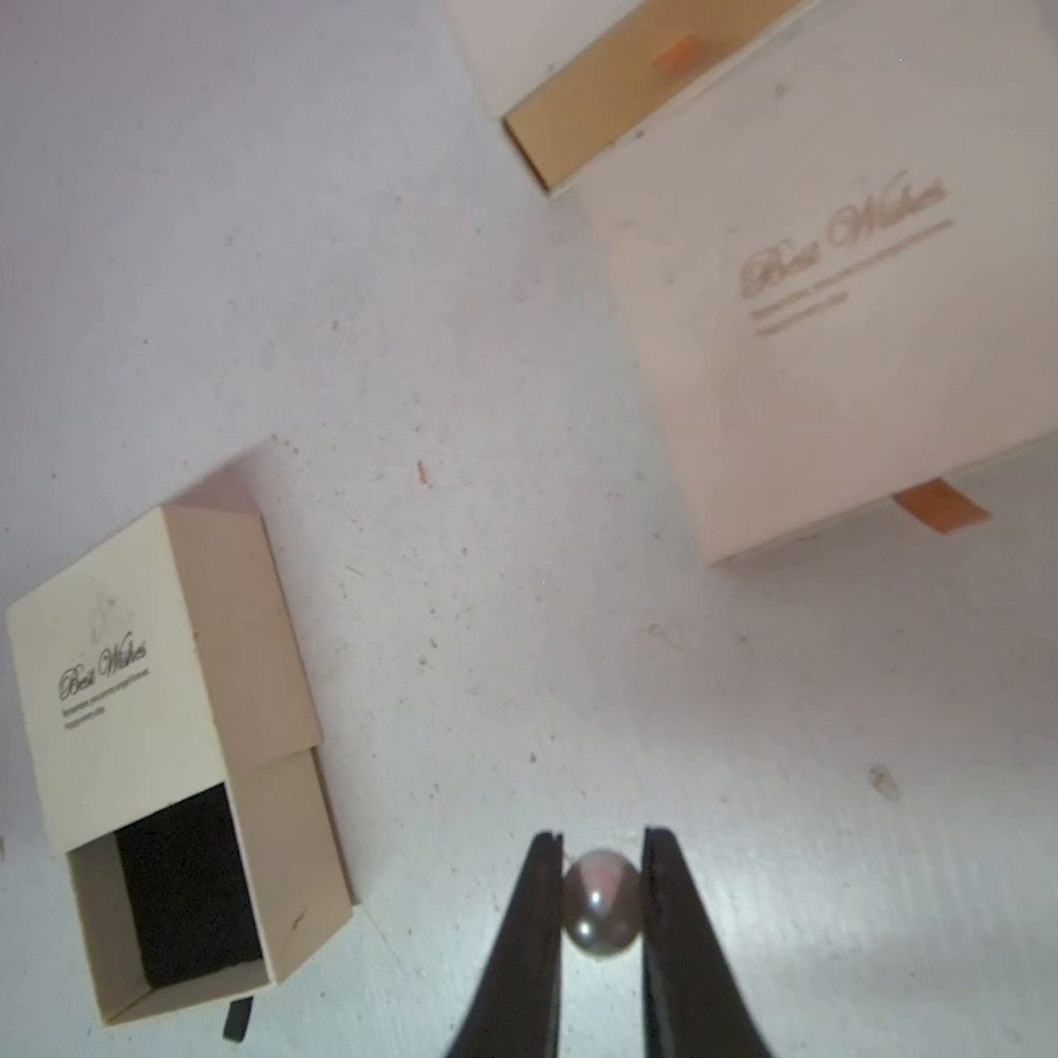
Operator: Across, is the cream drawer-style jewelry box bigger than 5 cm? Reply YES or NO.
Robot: YES
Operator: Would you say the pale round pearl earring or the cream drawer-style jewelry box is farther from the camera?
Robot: Probably the cream drawer-style jewelry box.
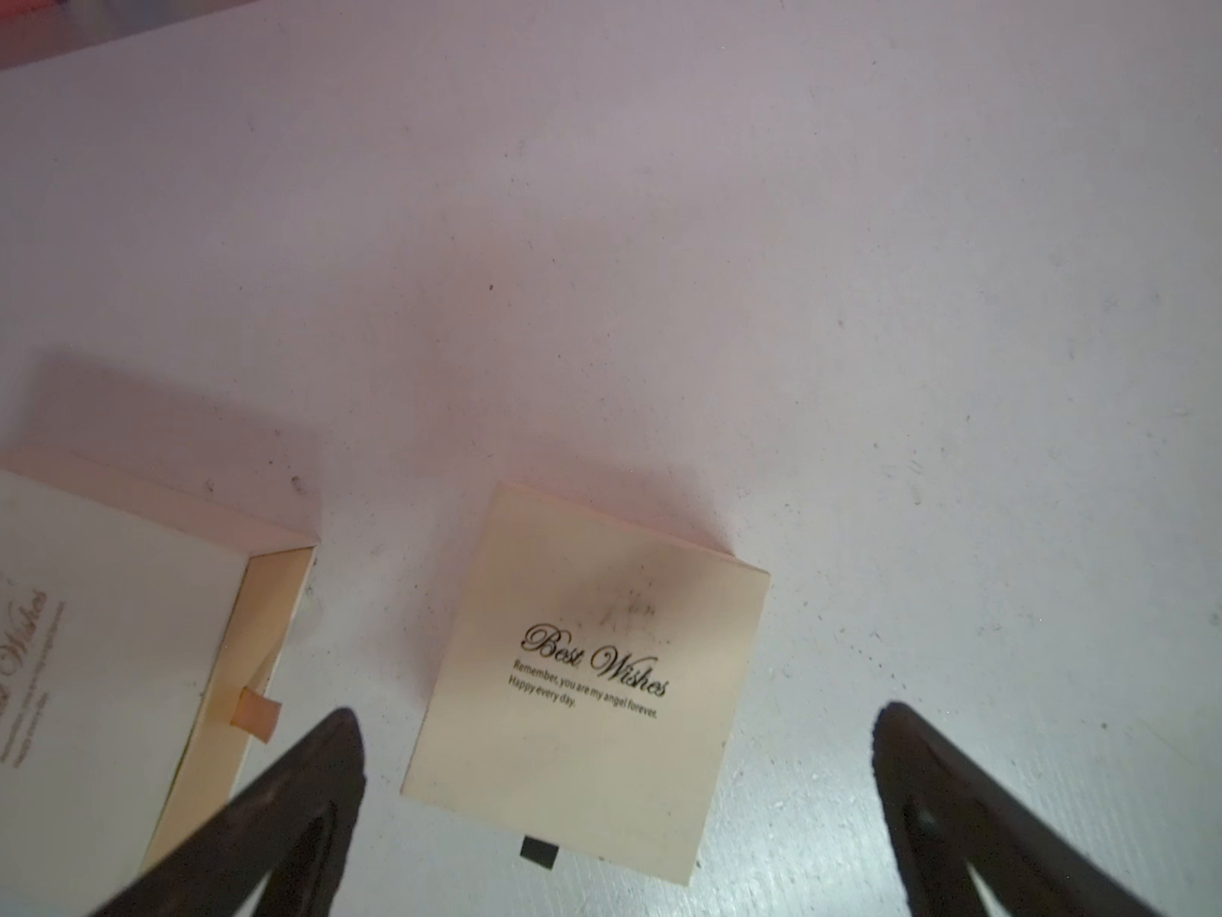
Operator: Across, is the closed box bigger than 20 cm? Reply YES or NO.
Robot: NO
